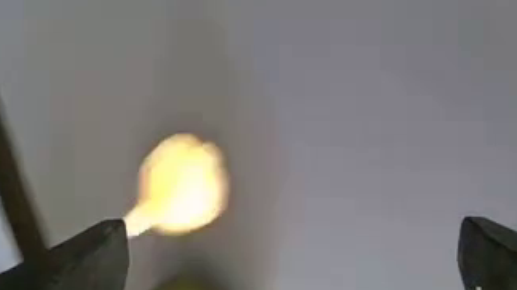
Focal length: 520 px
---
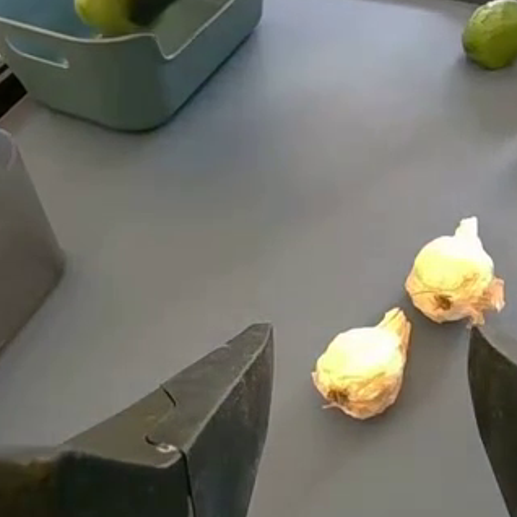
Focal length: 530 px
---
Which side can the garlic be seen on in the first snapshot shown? Left
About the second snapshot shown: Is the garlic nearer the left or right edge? Right
